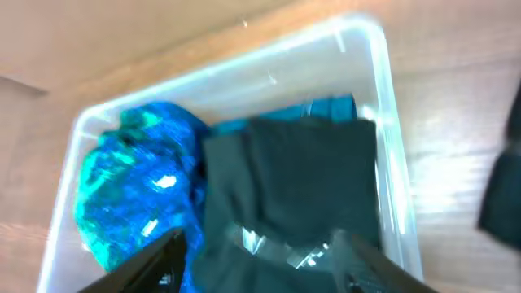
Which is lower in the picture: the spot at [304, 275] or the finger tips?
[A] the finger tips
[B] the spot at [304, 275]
B
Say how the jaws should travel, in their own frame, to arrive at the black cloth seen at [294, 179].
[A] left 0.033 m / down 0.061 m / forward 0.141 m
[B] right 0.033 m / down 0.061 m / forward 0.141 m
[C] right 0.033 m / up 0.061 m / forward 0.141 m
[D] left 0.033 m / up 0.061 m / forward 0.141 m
B
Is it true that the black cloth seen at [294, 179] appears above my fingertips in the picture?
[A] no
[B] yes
B
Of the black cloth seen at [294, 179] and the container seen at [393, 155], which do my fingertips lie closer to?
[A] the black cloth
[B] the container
B
